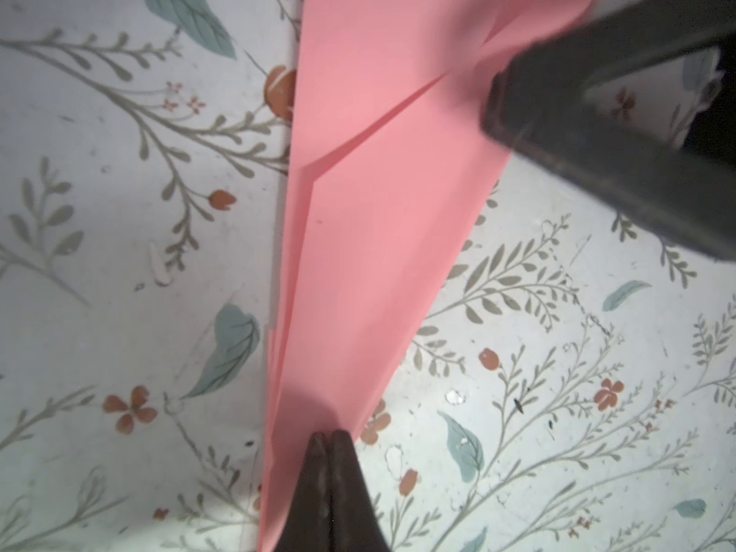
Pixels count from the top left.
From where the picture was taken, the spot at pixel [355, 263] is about 9.1 cm away.
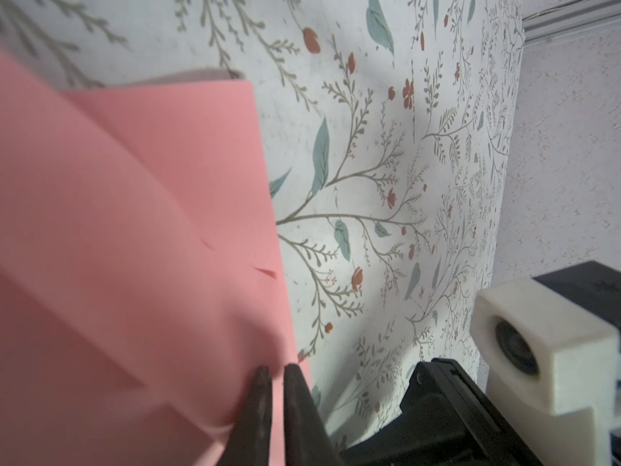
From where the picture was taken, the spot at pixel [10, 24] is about 3.9 cm away.
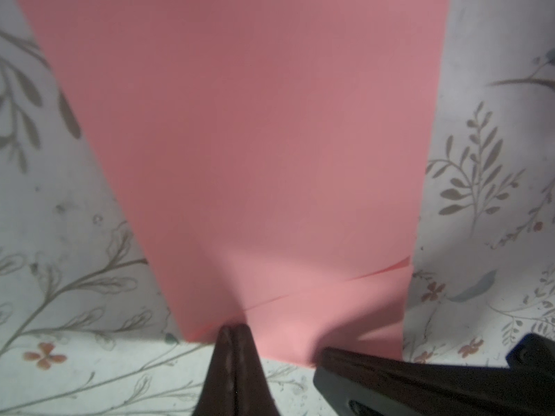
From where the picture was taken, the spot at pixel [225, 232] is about 7.6 cm away.
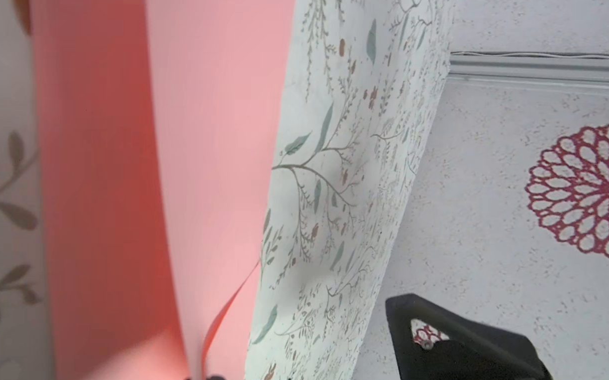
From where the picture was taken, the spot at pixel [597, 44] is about 69.7 cm away.
